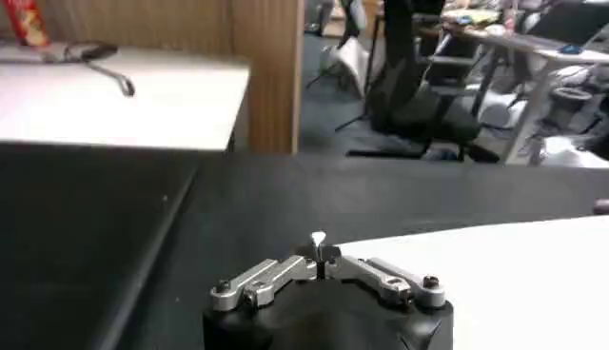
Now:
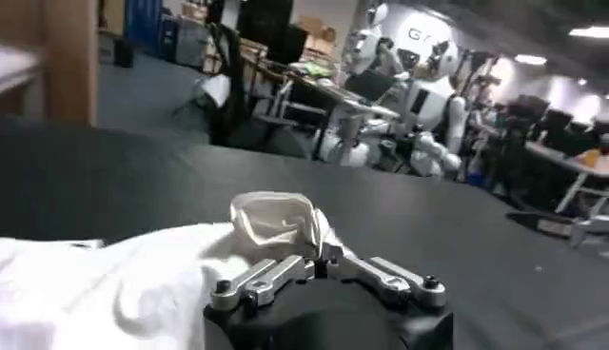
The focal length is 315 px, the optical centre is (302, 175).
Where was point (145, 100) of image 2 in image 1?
hidden
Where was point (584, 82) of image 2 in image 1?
out of view
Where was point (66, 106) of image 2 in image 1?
[265, 109]
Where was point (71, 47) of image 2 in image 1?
[271, 52]
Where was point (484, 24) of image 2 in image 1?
out of view
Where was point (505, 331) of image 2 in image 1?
out of view
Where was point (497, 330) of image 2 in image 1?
out of view
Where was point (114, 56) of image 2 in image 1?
hidden
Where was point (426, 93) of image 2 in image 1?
out of view
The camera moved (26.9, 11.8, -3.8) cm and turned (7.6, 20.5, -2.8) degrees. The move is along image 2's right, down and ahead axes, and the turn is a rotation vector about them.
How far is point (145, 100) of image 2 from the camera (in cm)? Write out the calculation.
In image 1: hidden, so can't triangulate
Estimated depth ≈ 343.0 cm
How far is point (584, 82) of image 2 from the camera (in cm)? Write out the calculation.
In image 1: out of view, so can't triangulate
Estimated depth ≈ 508.0 cm
